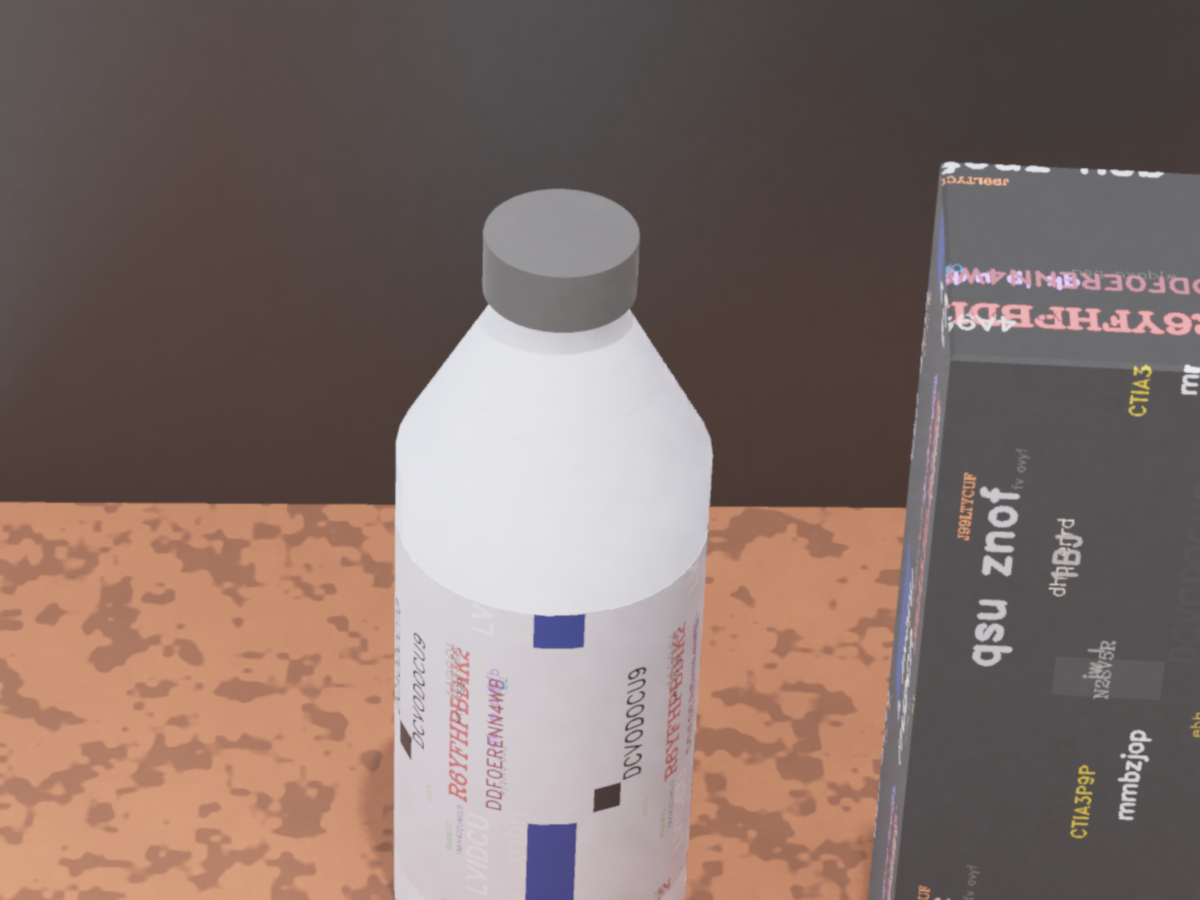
I want to know how far the bottle near 549,582 is from the camera.
815 mm.
Is the point at 810,367 or is the point at 591,839 the farther one from the camera?
The point at 810,367.
depth from camera for the point at 1123,344
720 mm.
Distance of the point at 108,798 from the lens?
924 mm.
How far is the point at 860,855 from me, looking through this camera?
918 mm.
Depth estimate for the point at 1185,732, please.
765 mm.
camera to the point at 239,795 distance pls
927 mm.
distance the point at 1185,732 and the bottle near 549,582
130 mm.
